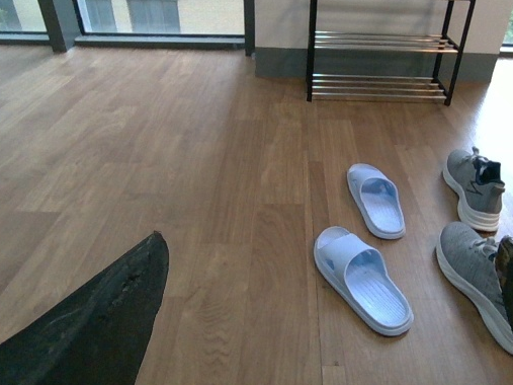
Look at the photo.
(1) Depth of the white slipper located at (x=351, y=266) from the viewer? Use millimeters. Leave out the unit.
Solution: 739
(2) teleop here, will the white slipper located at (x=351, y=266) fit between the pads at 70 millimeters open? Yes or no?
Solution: no
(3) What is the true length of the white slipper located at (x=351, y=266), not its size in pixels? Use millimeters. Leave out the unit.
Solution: 235
